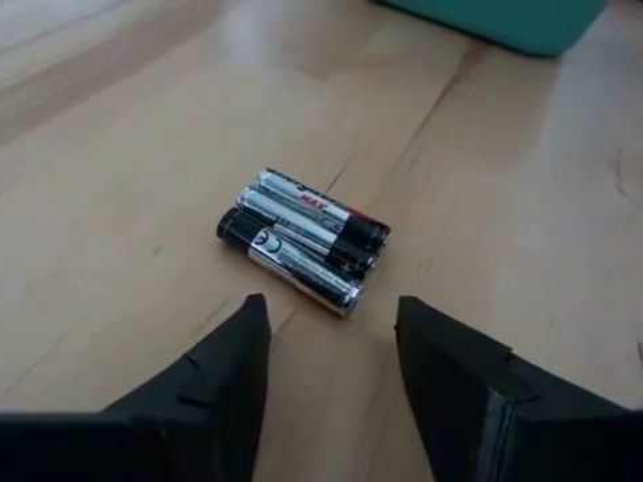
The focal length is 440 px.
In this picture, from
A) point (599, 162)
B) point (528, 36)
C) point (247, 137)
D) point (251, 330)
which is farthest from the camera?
point (528, 36)

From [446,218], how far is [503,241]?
0.018m

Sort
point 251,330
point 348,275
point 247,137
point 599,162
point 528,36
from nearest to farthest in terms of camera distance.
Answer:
point 251,330, point 348,275, point 247,137, point 599,162, point 528,36

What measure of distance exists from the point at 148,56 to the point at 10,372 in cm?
13.0

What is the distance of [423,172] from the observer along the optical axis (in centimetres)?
15.2

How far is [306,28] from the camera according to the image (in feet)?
0.663

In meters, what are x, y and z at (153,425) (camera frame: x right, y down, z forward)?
(-0.016, 0.018, 0.040)

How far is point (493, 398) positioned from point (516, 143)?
133 mm

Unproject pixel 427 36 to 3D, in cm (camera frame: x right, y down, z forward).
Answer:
(5.2, -10.0, 21.7)

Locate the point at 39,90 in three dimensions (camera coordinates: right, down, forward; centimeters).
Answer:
(-9.9, -5.3, 14.3)

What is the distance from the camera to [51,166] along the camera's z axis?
0.123 meters

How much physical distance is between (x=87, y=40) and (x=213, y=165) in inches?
3.46

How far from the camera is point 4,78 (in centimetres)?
14.4

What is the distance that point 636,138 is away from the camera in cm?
18.9

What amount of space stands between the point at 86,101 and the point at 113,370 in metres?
0.100

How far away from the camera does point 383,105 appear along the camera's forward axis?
173mm

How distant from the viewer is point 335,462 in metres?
0.087

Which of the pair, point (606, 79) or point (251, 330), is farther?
point (606, 79)

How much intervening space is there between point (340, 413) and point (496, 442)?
0.124ft

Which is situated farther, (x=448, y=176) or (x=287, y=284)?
(x=448, y=176)

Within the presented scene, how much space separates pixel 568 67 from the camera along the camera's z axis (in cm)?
22.1

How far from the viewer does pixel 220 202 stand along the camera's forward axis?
126 millimetres

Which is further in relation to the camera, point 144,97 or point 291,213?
point 144,97
